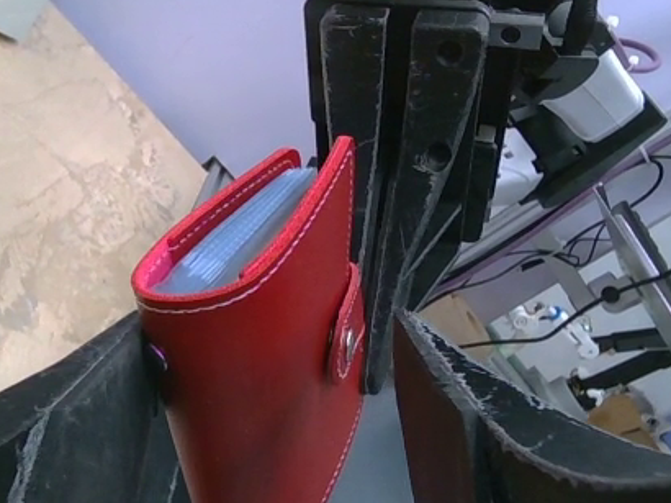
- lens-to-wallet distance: 0.129 metres
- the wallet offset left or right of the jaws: 0.003 metres left
